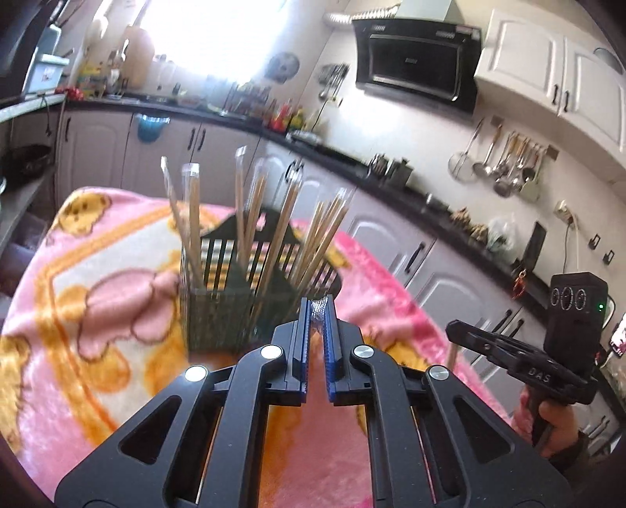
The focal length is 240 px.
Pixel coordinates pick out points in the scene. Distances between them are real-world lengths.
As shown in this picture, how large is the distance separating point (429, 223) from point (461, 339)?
664 millimetres

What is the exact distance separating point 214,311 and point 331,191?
930mm

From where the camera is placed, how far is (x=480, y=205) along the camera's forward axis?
41.54 inches

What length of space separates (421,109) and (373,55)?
0.501 m

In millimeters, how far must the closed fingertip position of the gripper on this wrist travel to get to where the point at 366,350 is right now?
55

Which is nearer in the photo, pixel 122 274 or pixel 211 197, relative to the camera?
pixel 122 274

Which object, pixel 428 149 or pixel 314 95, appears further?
pixel 314 95

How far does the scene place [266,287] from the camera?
28.9 centimetres

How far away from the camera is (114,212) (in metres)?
0.376

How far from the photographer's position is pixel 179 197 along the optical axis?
130.9 centimetres

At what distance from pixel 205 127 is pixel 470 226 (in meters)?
1.493

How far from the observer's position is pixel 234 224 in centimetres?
24.9

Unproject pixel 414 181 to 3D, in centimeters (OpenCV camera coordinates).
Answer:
(61.1, -40.7, 132.4)

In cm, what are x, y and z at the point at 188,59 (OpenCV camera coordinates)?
(-91.2, -140.1, 118.2)

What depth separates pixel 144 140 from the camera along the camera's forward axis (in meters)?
0.920

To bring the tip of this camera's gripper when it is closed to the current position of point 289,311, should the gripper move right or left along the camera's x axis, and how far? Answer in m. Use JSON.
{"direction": "left", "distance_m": 0.026}

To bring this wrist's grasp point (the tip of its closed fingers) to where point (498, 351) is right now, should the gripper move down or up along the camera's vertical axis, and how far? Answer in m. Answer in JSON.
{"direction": "down", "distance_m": 0.047}

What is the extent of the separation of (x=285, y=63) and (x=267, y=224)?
6.742 ft

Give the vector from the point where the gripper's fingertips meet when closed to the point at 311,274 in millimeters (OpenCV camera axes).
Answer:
(-1, -3, 172)

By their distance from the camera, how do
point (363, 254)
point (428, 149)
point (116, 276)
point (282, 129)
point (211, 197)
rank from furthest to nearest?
point (282, 129), point (211, 197), point (428, 149), point (363, 254), point (116, 276)

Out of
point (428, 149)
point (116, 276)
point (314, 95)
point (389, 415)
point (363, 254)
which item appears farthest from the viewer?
point (314, 95)

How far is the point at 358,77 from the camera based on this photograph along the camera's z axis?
1391 millimetres

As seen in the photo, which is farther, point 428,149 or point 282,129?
point 282,129

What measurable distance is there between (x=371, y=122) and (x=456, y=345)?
1.664 m

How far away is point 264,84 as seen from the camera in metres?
1.645

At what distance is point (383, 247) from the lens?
0.895 m

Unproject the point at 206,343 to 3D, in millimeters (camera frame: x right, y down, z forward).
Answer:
(-116, 104, 232)
